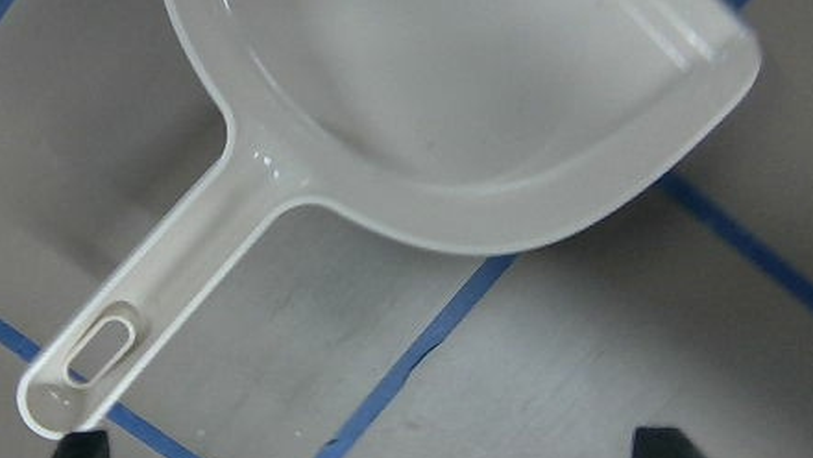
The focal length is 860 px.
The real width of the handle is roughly 29 mm.
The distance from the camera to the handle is 313 mm.
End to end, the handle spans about 129 mm.
